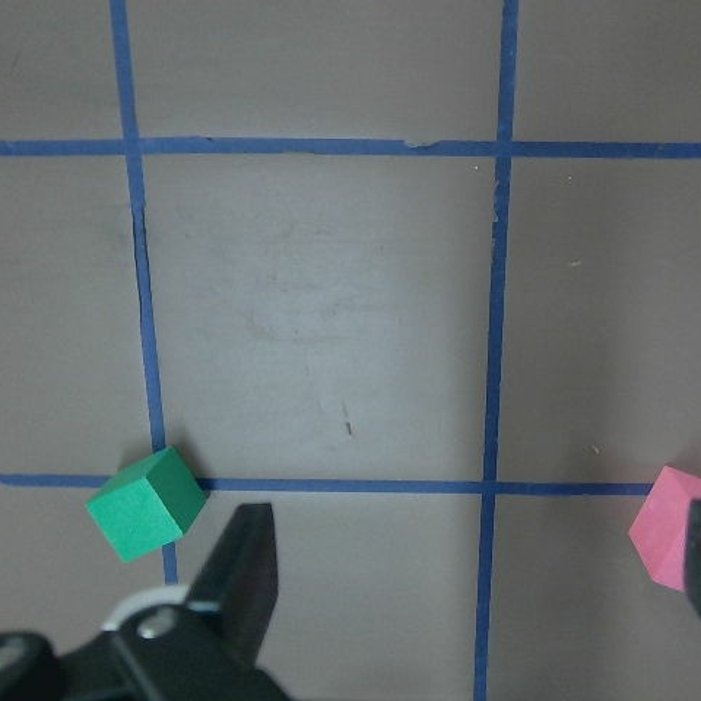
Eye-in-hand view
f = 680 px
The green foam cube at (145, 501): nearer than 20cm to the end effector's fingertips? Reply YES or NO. NO.
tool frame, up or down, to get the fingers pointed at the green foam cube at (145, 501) Down.
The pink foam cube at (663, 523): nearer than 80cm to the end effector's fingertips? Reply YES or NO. YES.
